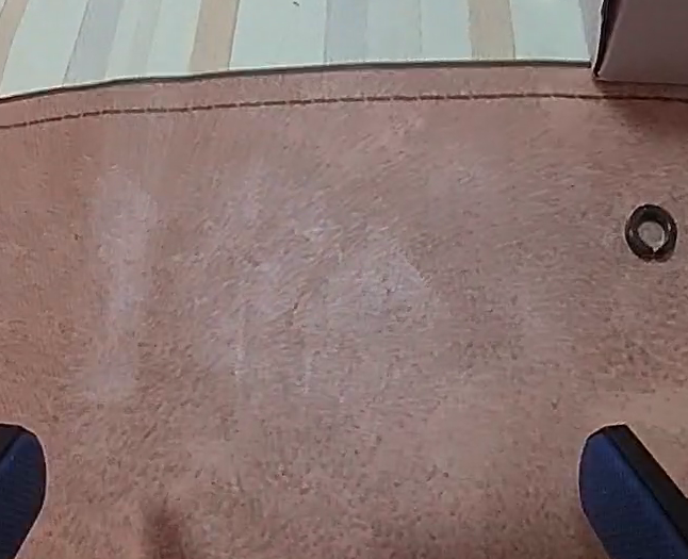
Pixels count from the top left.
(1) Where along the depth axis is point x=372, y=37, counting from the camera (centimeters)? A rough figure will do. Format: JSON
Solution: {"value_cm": 18}
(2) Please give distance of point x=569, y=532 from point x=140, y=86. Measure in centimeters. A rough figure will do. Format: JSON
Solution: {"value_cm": 17}
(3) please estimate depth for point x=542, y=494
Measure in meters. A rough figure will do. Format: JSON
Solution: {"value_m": 0.14}
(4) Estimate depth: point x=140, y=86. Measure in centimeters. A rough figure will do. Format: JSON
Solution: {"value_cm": 19}
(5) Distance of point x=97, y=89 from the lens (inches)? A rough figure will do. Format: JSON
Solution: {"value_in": 7}
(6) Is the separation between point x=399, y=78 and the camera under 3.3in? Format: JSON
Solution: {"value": false}
